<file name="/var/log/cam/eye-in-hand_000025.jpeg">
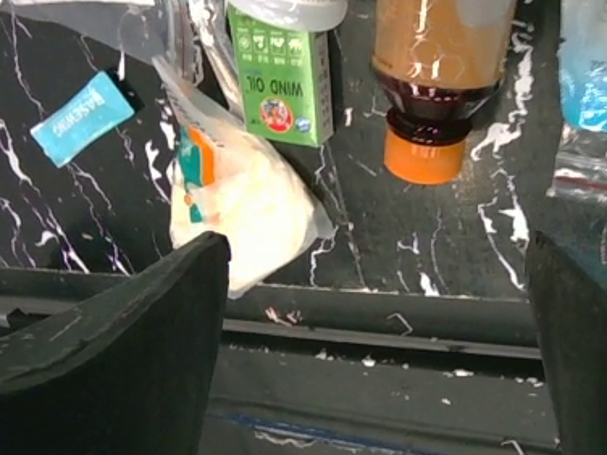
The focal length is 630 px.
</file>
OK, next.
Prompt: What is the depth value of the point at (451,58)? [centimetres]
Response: around 18.0 centimetres

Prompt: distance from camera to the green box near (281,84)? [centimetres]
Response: around 24.7 centimetres

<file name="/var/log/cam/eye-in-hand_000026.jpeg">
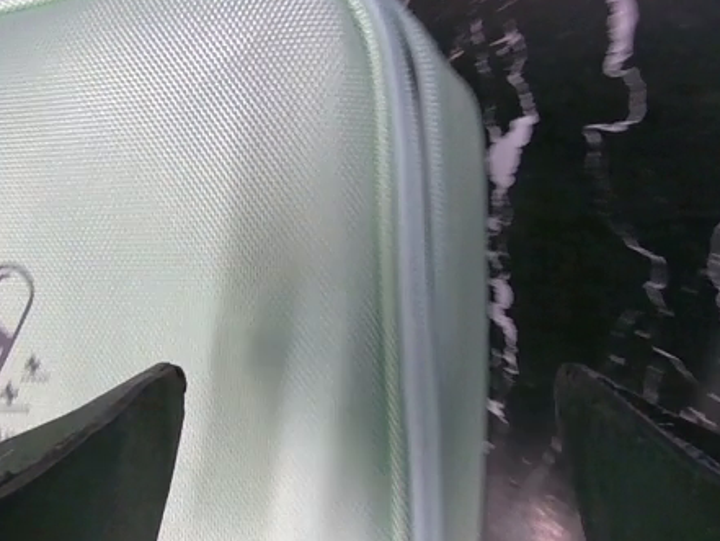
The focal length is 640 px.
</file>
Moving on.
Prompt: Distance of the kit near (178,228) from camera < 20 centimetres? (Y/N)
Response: Y

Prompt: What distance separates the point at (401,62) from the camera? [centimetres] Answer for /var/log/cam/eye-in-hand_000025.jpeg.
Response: around 18.7 centimetres

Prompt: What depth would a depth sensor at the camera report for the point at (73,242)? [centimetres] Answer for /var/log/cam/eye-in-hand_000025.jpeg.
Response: around 40.1 centimetres

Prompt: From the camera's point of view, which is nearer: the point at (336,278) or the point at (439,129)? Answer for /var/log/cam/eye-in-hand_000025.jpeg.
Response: the point at (439,129)

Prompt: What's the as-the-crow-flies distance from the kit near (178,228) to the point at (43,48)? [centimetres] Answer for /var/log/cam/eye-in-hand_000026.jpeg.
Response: around 7.0 centimetres

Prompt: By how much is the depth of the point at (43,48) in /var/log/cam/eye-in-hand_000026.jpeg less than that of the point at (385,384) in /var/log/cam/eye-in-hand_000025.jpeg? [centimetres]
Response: 14.5 centimetres

